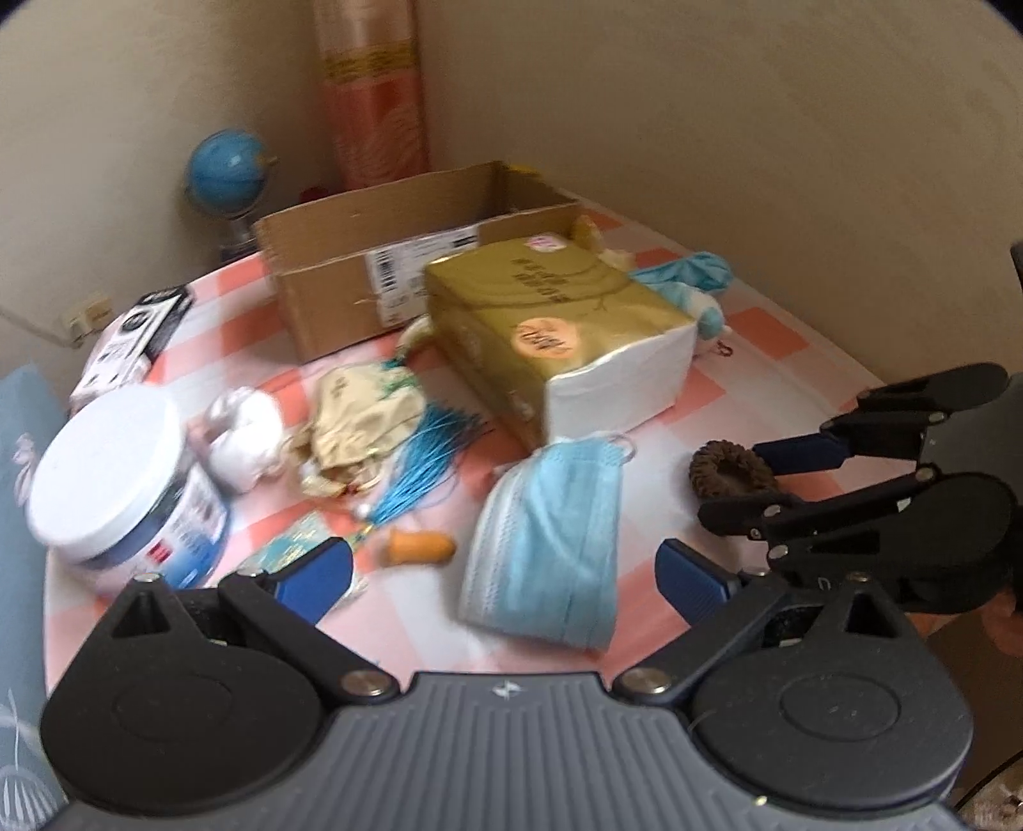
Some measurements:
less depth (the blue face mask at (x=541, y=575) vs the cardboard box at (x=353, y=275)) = blue face mask
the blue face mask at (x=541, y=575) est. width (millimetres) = 54
